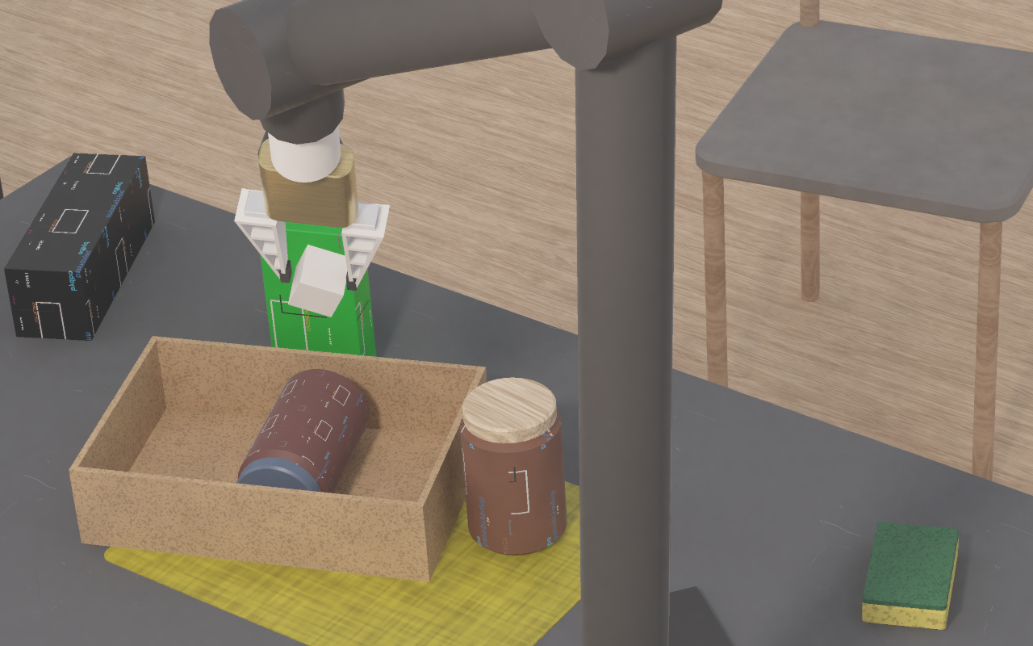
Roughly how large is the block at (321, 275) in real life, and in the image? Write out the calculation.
Physical size ≈ 4.5 cm
Endpoints: (311, 310), (328, 251)
Size in the image = √((328 − 311)² + (310 − 251)²) = 61 px
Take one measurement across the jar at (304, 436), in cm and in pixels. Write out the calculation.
Physical size ≈ 7.6 cm
Endpoints: (267, 418), (349, 459)
Size in the image = √((349 − 267)² + (459 − 418)²) = 92 px
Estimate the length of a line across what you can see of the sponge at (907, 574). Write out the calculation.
Physical size ≈ 6.7 cm
Endpoints: (867, 571), (953, 579)
Size in the image = √((953 − 867)² + (579 − 571)²) = 86 px
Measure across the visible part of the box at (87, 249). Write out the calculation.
Physical size ≈ 10.4 cm
Endpoints: (33, 220), (128, 271)
Size in the image = √((128 − 33)² + (271 − 220)²) = 108 px
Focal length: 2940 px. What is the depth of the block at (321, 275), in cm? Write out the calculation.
Depth = focal length × physical size / size in the image = 2940 × 4.5 / 61 = 216.9 cm
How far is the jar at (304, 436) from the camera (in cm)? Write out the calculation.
Depth = focal length × physical size / size in the image = 2940 × 7.6 / 92 = 242.9 cm
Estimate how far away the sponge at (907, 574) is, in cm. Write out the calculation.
Depth = focal length × physical size / size in the image = 2940 × 6.7 / 86 = 229.0 cm
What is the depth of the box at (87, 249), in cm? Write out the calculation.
Depth = focal length × physical size / size in the image = 2940 × 10.4 / 108 = 283.1 cm
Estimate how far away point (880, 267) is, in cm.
446.8
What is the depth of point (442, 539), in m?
2.40
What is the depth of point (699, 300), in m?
4.42
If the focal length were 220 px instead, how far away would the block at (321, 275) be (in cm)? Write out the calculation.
Depth = focal length × physical size / size in the image = 220 × 4.5 / 61 = 16.2 cm
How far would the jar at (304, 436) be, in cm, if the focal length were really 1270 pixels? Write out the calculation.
Depth = focal length × physical size / size in the image = 1270 × 7.6 / 92 = 104.9 cm
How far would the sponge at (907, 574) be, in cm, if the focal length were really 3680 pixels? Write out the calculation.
Depth = focal length × physical size / size in the image = 3680 × 6.7 / 86 = 286.7 cm
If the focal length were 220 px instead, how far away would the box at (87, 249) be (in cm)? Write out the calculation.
Depth = focal length × physical size / size in the image = 220 × 10.4 / 108 = 21.2 cm
